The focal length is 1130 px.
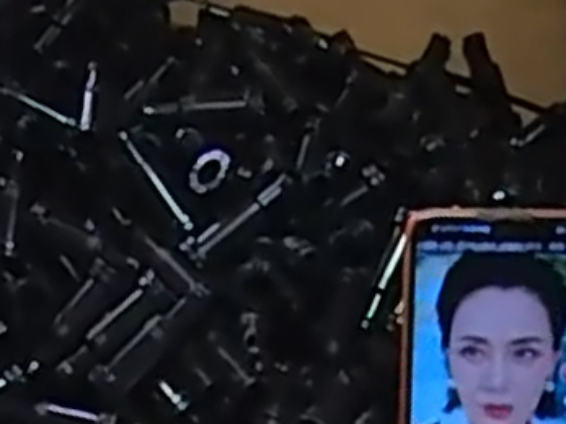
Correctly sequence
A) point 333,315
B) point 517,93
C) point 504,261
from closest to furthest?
point 504,261, point 333,315, point 517,93

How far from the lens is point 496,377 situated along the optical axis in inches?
18.31

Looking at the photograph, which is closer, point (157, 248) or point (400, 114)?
point (157, 248)

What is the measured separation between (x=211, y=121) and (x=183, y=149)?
0.126 ft

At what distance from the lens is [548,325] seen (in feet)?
1.517

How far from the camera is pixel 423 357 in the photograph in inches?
18.22

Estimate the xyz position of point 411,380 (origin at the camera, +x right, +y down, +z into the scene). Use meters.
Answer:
(0.053, 0.069, 0.464)

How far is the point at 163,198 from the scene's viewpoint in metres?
0.581

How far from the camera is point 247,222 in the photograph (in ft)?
1.865

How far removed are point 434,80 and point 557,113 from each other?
92 mm

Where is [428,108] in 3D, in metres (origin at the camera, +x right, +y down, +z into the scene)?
(0.086, -0.062, 0.685)

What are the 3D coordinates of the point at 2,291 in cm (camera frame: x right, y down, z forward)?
(-13.7, 3.9, 54.3)

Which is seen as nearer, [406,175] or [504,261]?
[504,261]

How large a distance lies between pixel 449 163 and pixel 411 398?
7.31 inches

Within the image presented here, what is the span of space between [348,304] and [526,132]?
0.801 feet

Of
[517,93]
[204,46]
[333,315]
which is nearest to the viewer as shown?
[333,315]

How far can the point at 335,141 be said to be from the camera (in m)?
0.635

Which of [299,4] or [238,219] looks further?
[299,4]

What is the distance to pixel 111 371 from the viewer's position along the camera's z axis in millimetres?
523

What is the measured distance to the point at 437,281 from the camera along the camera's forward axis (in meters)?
0.460

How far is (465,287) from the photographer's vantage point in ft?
1.513

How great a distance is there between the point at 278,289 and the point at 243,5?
250 mm

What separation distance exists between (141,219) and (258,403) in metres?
0.126
